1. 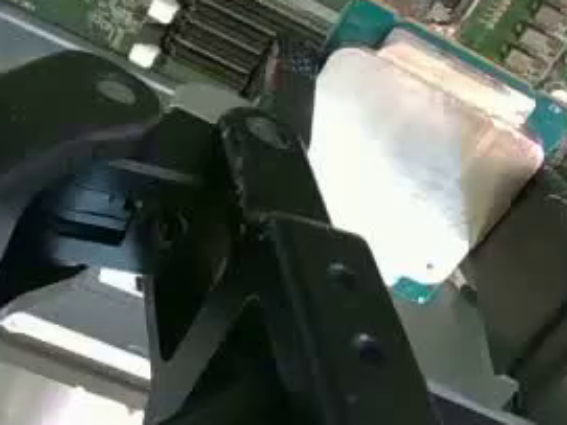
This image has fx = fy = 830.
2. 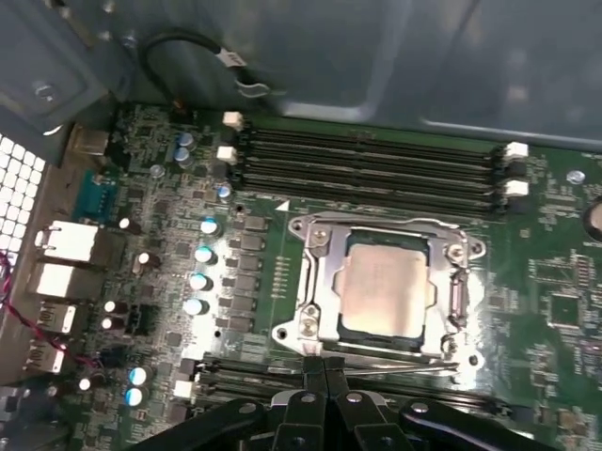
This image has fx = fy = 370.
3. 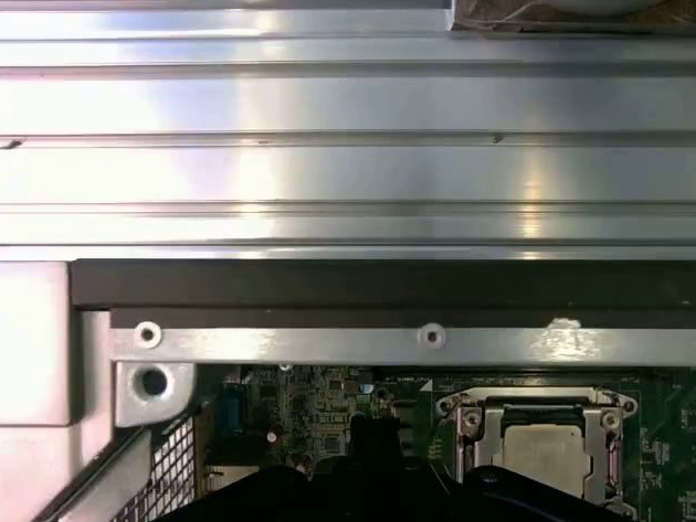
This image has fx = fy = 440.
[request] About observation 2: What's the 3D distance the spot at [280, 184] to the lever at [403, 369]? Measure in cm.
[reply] 11.2 cm.
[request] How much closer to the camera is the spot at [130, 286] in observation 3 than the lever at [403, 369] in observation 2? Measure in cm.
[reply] 10.3 cm.
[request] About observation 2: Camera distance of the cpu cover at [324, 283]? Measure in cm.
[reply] 18.6 cm.
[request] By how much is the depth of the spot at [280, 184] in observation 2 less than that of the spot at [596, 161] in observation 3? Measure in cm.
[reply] 5.1 cm.
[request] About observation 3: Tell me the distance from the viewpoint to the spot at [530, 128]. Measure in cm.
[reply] 25.3 cm.
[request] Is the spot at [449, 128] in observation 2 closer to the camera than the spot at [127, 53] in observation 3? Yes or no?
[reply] Yes.
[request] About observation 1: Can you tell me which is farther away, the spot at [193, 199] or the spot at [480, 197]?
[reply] The spot at [480, 197].
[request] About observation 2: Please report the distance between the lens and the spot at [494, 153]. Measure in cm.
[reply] 19.6 cm.
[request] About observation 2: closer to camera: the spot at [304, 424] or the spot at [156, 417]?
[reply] The spot at [304, 424].
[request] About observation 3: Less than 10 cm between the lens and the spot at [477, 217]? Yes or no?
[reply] No.
